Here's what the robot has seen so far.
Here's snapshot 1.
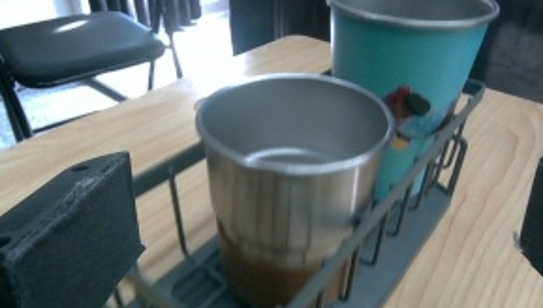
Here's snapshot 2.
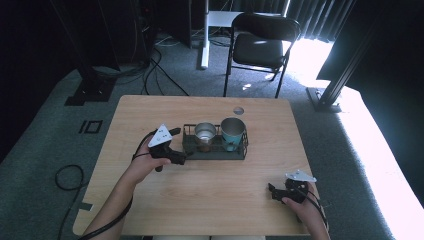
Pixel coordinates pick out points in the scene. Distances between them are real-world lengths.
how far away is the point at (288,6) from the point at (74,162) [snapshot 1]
They're about 49.2 inches apart.
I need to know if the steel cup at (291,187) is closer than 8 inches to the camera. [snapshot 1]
yes
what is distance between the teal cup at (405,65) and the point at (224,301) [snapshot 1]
Approximately 5.4 inches.
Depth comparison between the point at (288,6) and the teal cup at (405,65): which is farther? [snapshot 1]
Probably the point at (288,6).
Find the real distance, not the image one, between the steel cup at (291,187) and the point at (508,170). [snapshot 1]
Around 11.6 inches, point to point.
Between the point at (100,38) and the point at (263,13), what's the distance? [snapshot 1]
Best guess: 23.4 inches.
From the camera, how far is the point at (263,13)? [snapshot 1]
About 57.2 inches.
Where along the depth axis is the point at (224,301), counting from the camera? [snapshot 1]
It's roughly 7.5 inches from the lens.
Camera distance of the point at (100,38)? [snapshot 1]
I'd estimate 42.6 inches.
